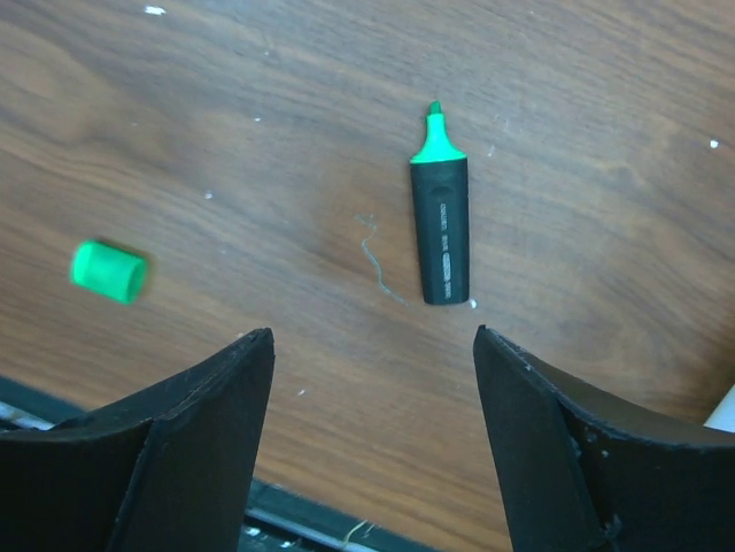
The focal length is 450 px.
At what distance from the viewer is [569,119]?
218 mm

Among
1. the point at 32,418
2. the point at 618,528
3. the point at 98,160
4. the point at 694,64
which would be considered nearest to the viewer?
the point at 618,528

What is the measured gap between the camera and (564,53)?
0.210m

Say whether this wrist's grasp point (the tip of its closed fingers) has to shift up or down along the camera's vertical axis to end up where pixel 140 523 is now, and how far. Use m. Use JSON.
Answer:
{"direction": "down", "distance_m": 0.019}

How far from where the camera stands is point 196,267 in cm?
24.6

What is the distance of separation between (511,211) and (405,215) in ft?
0.178

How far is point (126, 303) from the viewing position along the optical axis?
241mm

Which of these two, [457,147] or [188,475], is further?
[457,147]

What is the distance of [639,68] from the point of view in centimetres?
21.0

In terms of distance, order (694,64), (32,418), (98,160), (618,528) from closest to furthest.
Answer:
(618,528) → (694,64) → (98,160) → (32,418)

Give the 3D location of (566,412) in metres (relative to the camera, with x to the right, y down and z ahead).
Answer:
(0.033, 0.023, 0.078)

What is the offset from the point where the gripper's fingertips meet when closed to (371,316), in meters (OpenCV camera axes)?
(-0.001, 0.001, 0.101)

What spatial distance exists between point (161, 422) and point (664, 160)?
0.246 meters

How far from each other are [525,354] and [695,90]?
184 mm

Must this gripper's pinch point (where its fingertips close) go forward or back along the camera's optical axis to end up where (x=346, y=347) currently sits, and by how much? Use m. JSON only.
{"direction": "forward", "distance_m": 0.107}

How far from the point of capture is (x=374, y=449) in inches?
10.81

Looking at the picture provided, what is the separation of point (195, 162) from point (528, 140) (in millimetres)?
168

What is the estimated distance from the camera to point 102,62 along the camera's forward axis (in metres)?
0.219

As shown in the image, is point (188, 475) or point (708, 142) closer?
point (188, 475)

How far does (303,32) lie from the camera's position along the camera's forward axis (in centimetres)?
21.1

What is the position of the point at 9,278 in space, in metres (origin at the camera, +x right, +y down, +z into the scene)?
(-0.208, -0.002, 0.253)

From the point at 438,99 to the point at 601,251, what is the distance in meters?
0.115

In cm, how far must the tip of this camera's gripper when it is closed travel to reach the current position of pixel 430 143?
10.8

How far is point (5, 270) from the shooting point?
251 mm

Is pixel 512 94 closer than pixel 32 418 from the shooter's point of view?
Yes

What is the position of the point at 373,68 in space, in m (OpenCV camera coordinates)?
(-0.001, -0.102, 0.215)
